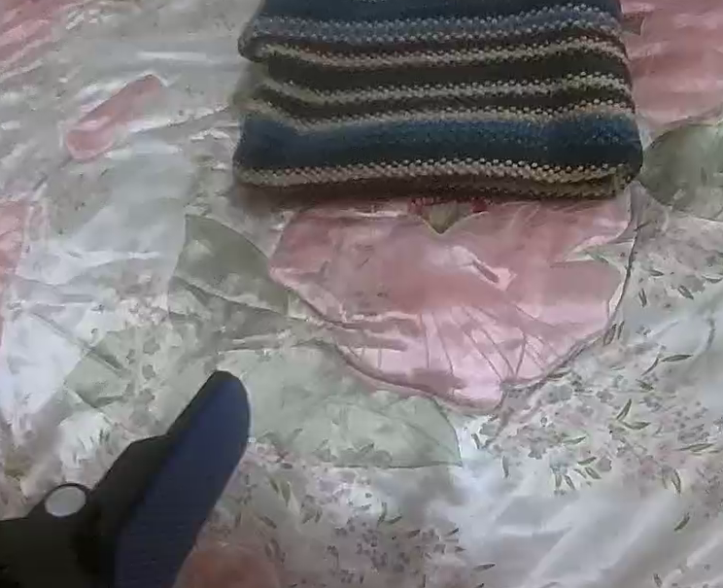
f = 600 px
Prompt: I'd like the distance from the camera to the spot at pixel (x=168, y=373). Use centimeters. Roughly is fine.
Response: 36 centimeters

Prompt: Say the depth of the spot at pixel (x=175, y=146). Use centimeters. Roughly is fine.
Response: 44 centimeters

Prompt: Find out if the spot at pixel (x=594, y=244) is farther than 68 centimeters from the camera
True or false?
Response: false

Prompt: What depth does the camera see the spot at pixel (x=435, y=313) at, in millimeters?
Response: 327 millimeters

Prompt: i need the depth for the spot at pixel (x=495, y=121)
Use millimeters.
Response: 329 millimeters

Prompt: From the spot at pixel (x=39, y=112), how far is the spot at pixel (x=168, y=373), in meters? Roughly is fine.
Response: 0.33 meters

